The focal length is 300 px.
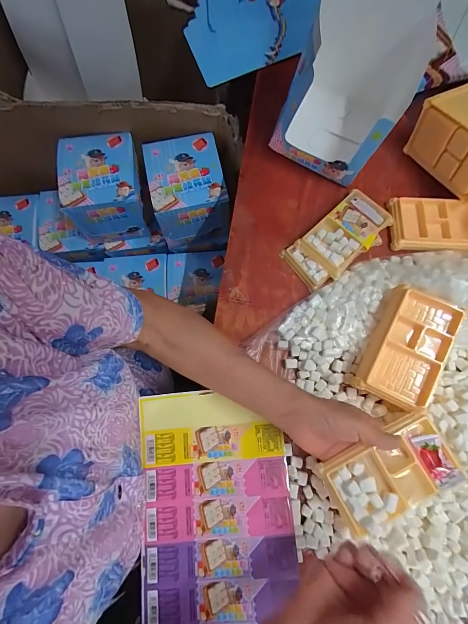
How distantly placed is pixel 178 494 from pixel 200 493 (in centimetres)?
2.6

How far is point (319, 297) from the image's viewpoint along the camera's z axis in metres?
0.411

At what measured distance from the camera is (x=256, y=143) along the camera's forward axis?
1.665 ft

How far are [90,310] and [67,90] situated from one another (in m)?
0.826

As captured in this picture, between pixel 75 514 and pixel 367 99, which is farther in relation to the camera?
pixel 367 99

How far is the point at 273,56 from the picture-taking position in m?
0.560

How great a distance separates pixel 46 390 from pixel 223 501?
242mm

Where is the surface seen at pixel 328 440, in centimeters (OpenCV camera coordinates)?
(9.8, 13.3, 31.5)

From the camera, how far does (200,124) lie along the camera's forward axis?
0.605 meters

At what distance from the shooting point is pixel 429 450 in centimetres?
31.8

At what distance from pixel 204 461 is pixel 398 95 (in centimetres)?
62.9

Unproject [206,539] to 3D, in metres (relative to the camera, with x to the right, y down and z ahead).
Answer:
(-0.032, 0.259, 0.346)

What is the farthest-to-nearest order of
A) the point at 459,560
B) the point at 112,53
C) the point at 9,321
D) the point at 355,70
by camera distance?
the point at 112,53, the point at 355,70, the point at 459,560, the point at 9,321

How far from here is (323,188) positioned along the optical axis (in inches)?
19.32

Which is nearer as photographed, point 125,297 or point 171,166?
point 125,297

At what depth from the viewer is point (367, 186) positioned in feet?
1.585

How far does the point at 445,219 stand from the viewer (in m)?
0.453

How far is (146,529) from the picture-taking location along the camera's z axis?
13.75 inches

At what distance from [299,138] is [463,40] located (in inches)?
12.44

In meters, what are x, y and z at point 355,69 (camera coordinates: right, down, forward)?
(0.185, -0.370, 0.464)

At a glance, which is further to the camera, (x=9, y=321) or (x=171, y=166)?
(x=171, y=166)

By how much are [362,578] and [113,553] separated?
22.8 centimetres

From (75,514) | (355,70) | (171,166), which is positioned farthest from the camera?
(171,166)
